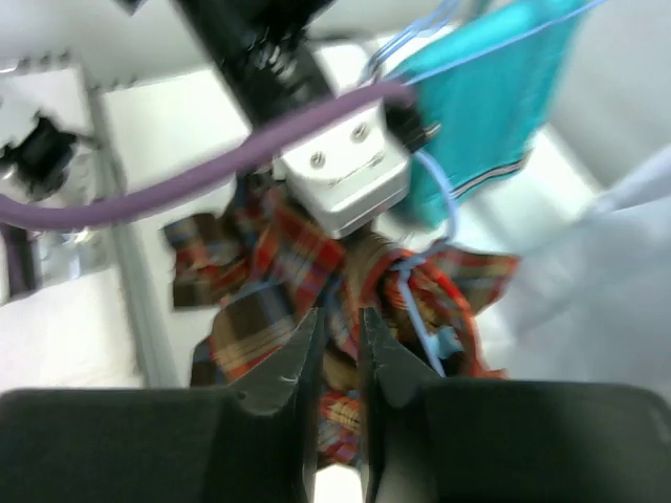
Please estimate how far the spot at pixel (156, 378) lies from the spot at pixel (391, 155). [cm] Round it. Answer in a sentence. Taking depth into account, the spot at pixel (156, 378) and the spot at pixel (391, 155) are 43 centimeters apart.
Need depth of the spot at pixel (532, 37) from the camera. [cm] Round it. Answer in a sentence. The range from the camera to the spot at pixel (532, 37) is 39 centimeters.
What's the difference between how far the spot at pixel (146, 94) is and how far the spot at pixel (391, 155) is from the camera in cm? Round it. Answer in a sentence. The spot at pixel (146, 94) sits deeper in the scene than the spot at pixel (391, 155), by 51 centimeters.
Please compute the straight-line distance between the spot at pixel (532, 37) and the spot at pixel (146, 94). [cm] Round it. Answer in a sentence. The Euclidean distance from the spot at pixel (532, 37) to the spot at pixel (146, 94) measures 57 centimeters.
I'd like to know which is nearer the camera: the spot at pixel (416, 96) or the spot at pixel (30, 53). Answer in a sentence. The spot at pixel (416, 96) and the spot at pixel (30, 53) differ in depth, and the closer of them is the spot at pixel (416, 96).
